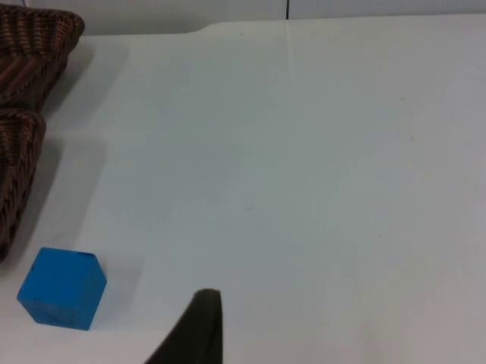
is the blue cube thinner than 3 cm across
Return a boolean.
false
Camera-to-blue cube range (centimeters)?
38.2 cm
